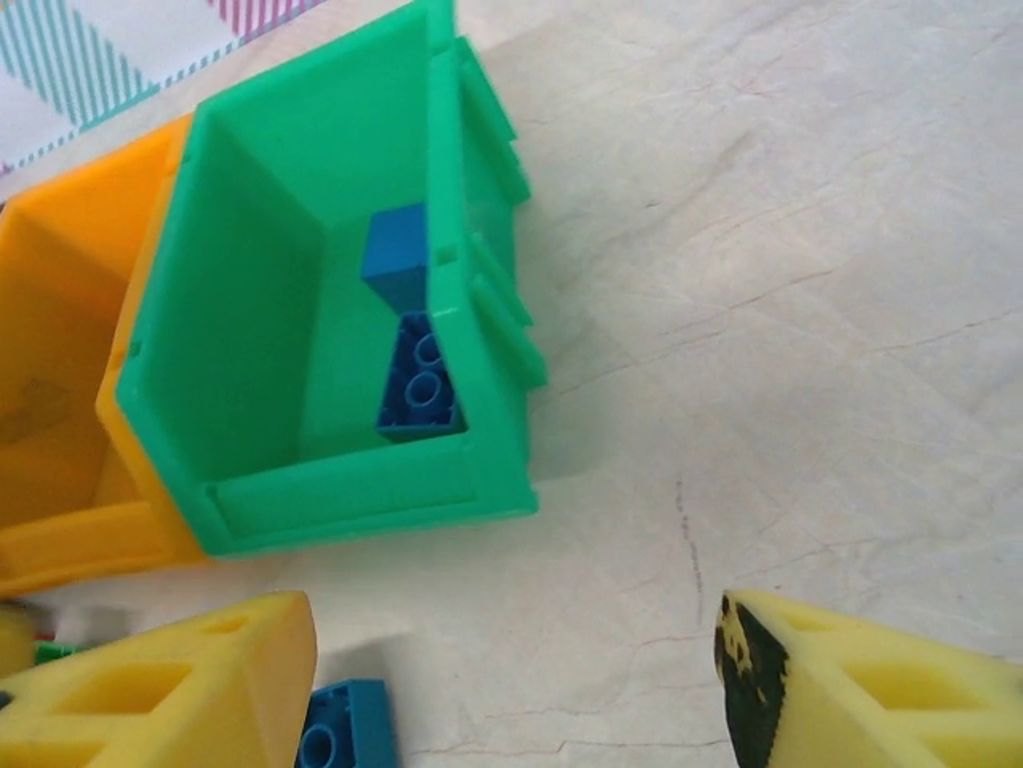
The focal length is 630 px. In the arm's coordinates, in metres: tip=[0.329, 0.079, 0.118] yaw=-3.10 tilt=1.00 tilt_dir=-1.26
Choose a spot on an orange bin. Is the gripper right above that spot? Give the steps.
Orange bin: at (80, 532)
Where the gripper would land: (655, 667)
Gap right in the image: about -0.197 m
Gap up in the image: about 0.049 m
Image right, in the arm's axes = (cos(yaw), sin(yaw)) = (cos(-3.10), sin(-3.10)) = (-0.999, -0.042)
Image up, in the arm's axes = (-sin(yaw), cos(yaw)) = (0.042, -0.999)
Move = gap right * image right + gap up * image up = -0.197 * (-0.999, -0.042) + 0.049 * (0.042, -0.999) = (0.199, -0.041) m
Goal = tip + move = (0.329, 0.079) + (0.199, -0.041) = (0.528, 0.038) m
Distance to move = sqrt(0.199^2 + (-0.041)^2) = 0.203 m
Lined up (within 0.02 m)? 0.203 >= 0.02, so no
